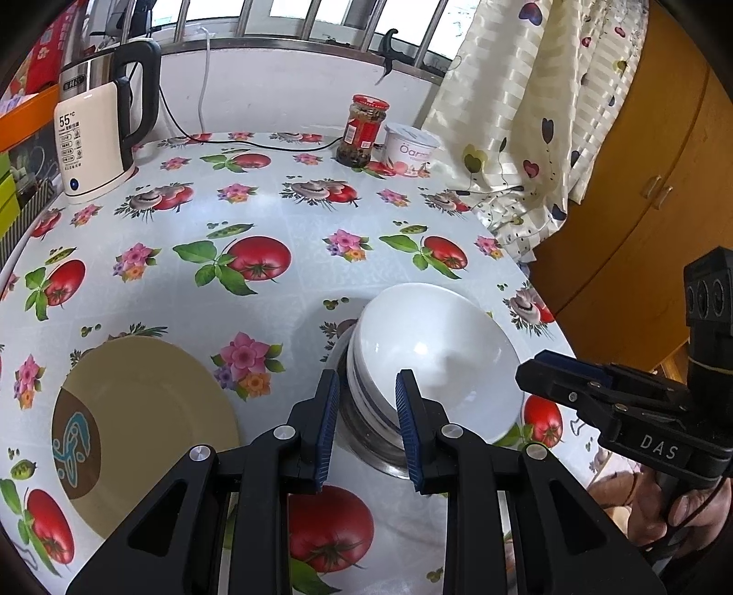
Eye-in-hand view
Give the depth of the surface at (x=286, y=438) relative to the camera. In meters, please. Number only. 0.075
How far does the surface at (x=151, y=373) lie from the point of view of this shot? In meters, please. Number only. 0.148
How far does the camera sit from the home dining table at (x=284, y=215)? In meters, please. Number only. 0.330
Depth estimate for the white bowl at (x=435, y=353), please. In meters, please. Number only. 0.184
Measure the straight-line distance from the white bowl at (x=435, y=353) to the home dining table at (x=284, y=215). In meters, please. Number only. 0.254
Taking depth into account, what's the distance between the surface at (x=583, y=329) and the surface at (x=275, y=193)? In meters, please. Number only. 1.064
